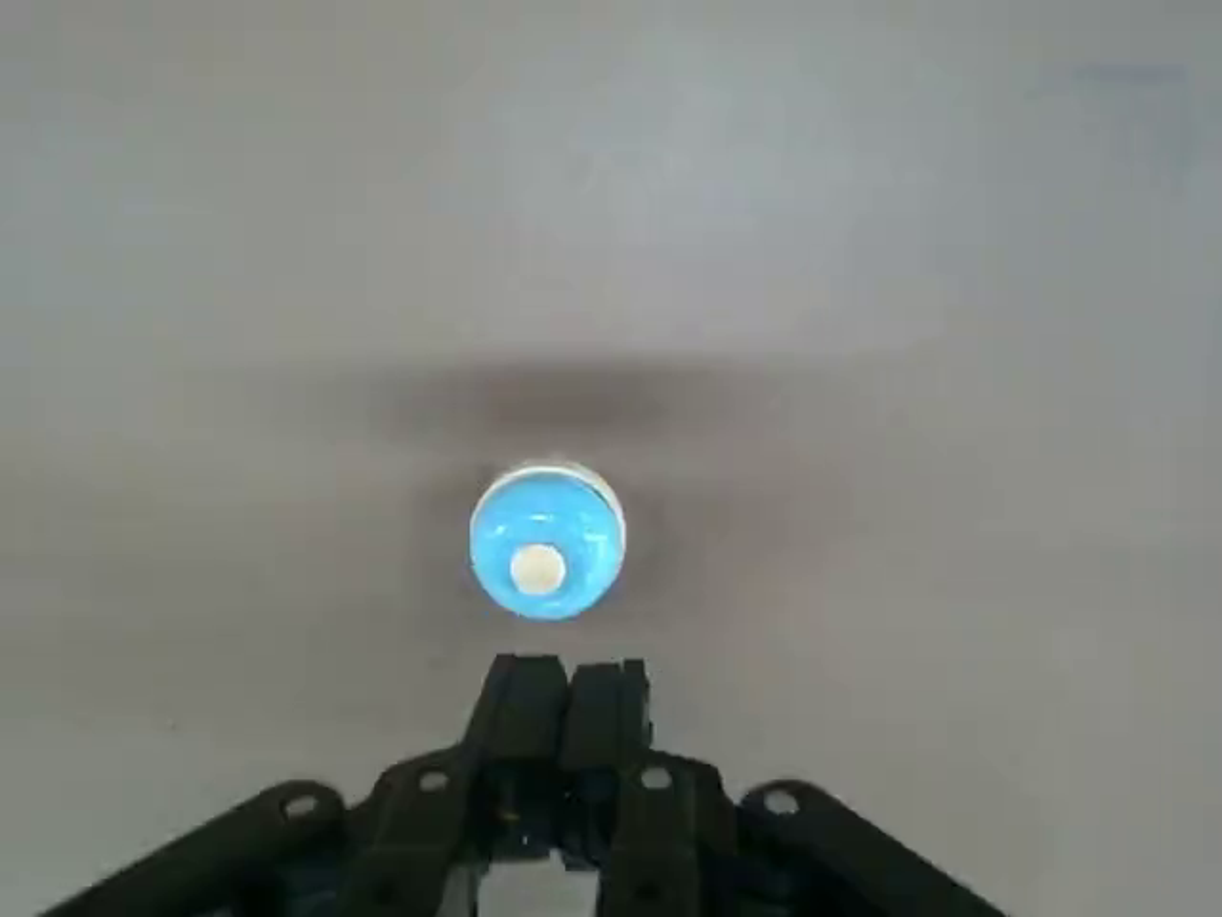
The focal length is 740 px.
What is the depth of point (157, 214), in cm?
28.2
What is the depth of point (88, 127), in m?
0.27
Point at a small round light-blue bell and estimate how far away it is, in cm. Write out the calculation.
Position in the image: (548, 535)
Opposite edges: (547, 463), (547, 619)
Apparent span = 619 - 463 = 156 px
True span ≈ 6.2 cm
Depth = focal length × true span / apparent span = 740 × 6.2 / 156 = 29.4 cm
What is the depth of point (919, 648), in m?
0.32
